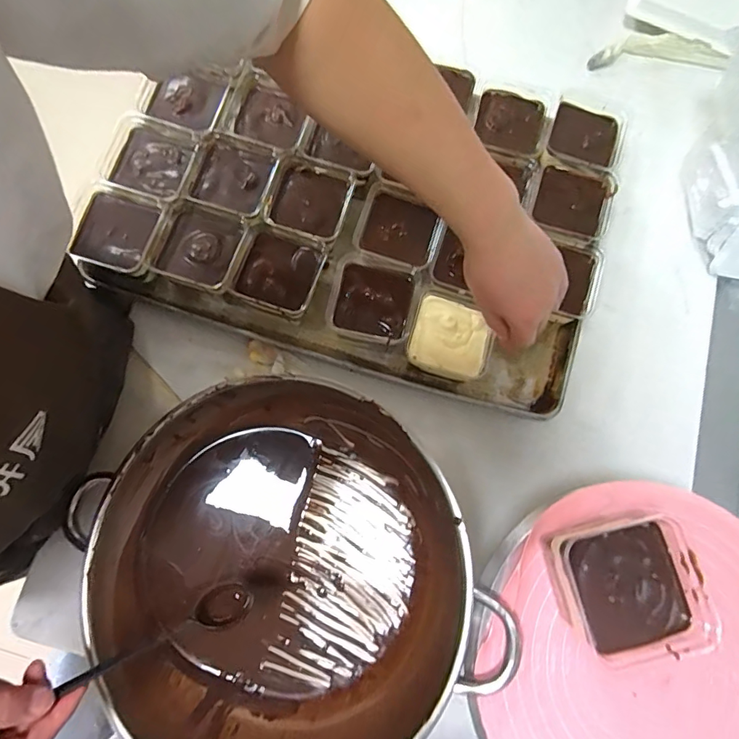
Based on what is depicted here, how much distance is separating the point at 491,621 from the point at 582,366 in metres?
0.336

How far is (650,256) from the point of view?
608 mm

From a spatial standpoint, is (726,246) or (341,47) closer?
(341,47)

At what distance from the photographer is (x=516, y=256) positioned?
385 mm

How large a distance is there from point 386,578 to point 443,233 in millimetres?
378

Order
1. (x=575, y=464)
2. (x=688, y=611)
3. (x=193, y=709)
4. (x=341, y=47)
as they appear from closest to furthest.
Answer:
(x=341, y=47), (x=688, y=611), (x=193, y=709), (x=575, y=464)

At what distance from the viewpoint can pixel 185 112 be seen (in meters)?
0.550

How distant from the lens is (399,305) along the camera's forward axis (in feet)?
1.708

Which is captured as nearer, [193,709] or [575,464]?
[193,709]

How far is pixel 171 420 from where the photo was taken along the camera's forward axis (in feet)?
1.570

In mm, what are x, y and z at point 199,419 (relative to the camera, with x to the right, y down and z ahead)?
(-181, 53, 494)

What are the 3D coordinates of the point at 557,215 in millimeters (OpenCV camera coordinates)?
(226, -186, 558)

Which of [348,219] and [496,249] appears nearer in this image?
[496,249]

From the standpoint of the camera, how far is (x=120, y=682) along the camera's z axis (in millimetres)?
428

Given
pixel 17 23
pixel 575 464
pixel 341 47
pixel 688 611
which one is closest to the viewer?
pixel 17 23

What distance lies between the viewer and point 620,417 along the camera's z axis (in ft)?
1.967

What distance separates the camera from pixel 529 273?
1.281 feet

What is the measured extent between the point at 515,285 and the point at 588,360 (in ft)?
0.815

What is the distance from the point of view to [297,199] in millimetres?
540

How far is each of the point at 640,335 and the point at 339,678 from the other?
0.541 metres

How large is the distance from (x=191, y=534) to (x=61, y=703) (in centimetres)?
17.3

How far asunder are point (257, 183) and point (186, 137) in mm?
91

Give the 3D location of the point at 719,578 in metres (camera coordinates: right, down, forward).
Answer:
(0.300, 0.179, 0.398)
